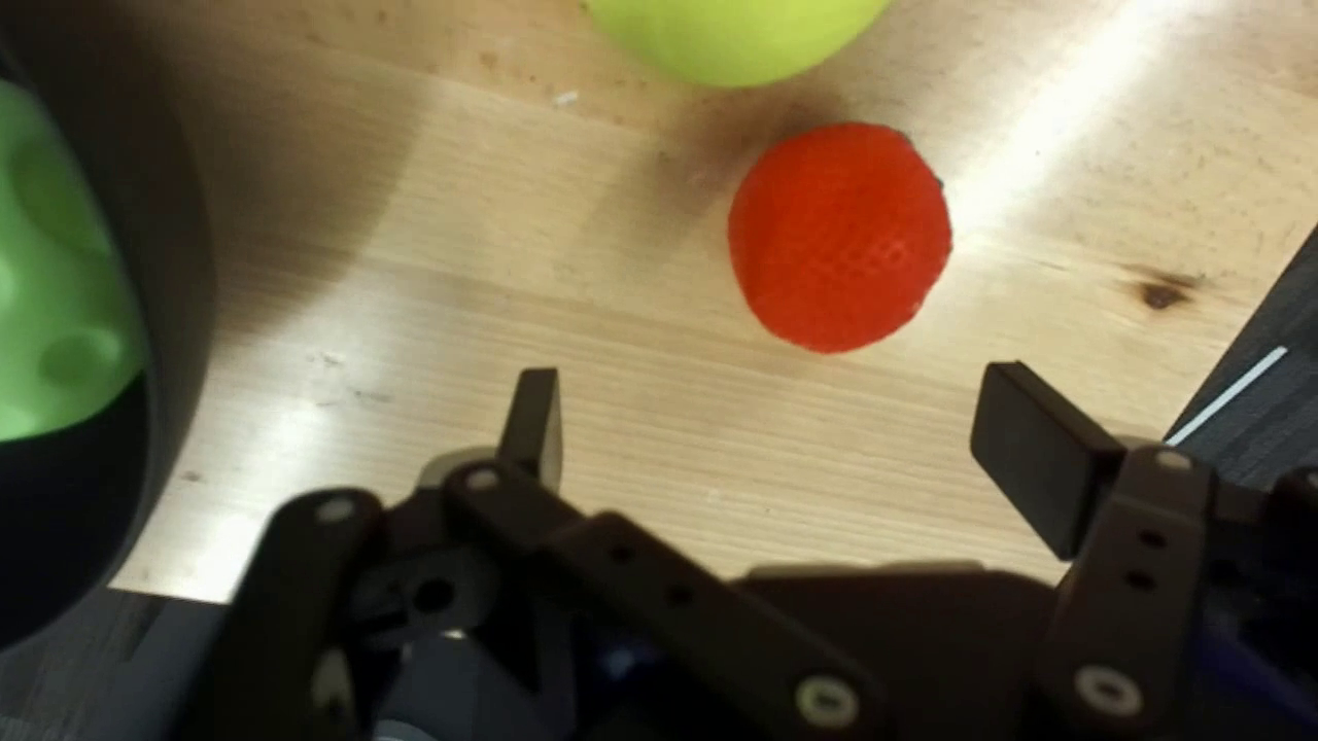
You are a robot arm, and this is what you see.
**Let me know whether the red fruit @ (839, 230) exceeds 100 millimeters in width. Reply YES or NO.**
NO

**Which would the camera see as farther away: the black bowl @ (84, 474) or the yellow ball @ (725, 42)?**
The black bowl

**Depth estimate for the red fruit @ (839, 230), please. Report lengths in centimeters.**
13.2 centimeters

